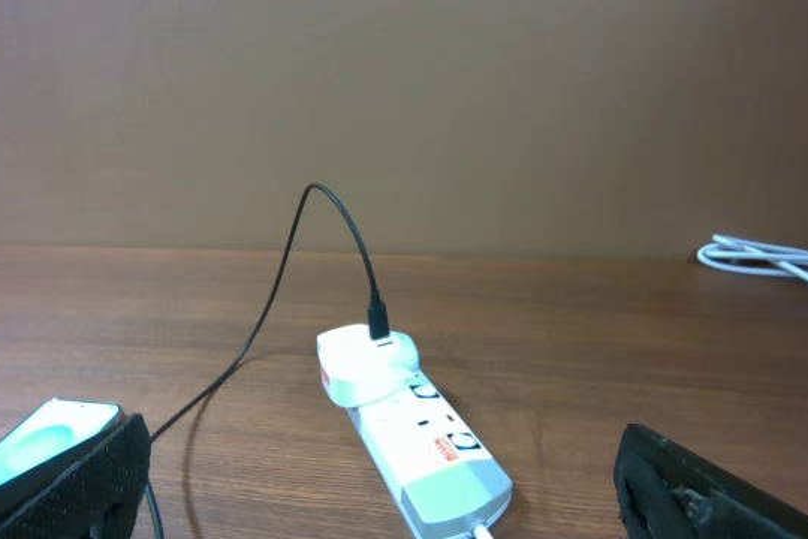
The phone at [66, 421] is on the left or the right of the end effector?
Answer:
left
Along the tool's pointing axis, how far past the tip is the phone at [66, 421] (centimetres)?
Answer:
20.5
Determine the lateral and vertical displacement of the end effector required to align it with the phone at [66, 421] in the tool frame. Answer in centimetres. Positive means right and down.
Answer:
-23.7, 18.2
